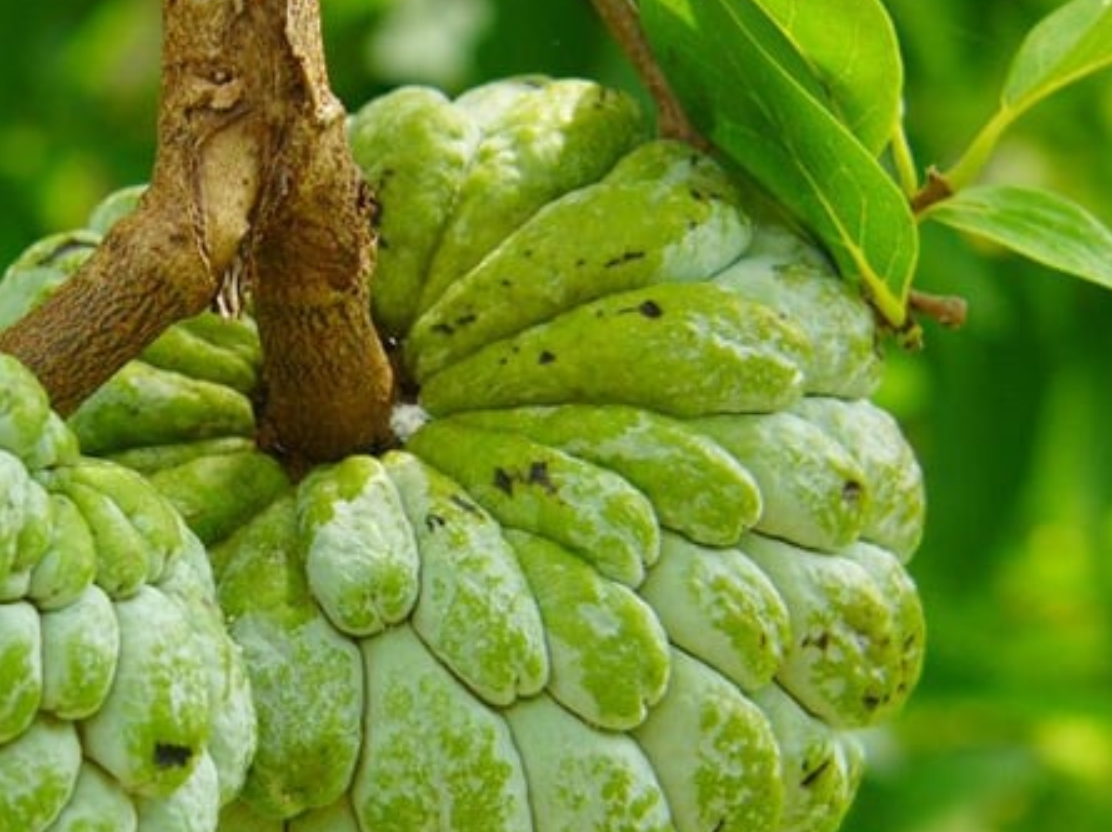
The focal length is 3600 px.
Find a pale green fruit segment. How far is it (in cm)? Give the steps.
Position in the image: (630, 358)
Edge pixels: (426, 383), (790, 328)
Span in the image = √((790 − 426)² + (383 − 328)²) = 368 px
Actual span ≈ 3.2 cm
Distance from the camera = focal length × actual span ÷ span in the image = 3600 × 3.2 ÷ 368 = 31.3 cm
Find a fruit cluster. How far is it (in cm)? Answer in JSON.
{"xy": [93, 630], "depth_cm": 28.2}
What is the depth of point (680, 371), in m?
0.314
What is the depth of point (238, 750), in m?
0.296
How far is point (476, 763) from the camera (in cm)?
30.2
